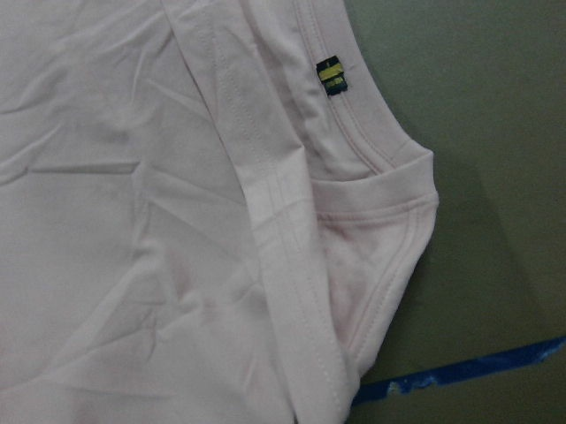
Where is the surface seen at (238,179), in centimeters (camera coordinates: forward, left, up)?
(22.0, 2.5, 1.7)

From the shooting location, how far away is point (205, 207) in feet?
0.733

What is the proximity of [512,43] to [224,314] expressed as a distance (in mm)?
197

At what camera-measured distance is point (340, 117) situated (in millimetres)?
207

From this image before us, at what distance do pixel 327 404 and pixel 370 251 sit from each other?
7.4 cm

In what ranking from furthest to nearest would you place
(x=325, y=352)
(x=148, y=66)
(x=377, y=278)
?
(x=148, y=66)
(x=377, y=278)
(x=325, y=352)

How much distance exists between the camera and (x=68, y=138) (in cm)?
23.1

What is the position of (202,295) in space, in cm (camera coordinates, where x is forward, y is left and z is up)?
(22.5, 4.5, -4.7)

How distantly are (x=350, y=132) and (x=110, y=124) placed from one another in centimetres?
13.1

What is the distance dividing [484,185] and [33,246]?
0.826ft

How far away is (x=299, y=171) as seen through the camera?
0.210 m

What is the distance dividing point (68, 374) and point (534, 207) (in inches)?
10.39

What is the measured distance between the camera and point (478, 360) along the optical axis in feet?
0.660

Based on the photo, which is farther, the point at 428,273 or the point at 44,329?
the point at 44,329

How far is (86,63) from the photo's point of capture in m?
0.227

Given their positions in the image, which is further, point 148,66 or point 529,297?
point 148,66

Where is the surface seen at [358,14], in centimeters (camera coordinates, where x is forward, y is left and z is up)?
(20.3, -3.7, 9.7)

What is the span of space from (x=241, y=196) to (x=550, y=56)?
164 mm

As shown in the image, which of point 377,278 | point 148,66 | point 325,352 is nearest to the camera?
point 325,352

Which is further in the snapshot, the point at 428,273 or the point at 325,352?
the point at 428,273

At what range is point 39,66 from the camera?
232mm

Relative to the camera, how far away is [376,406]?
21.1 cm

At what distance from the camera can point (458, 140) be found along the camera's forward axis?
20.1 centimetres
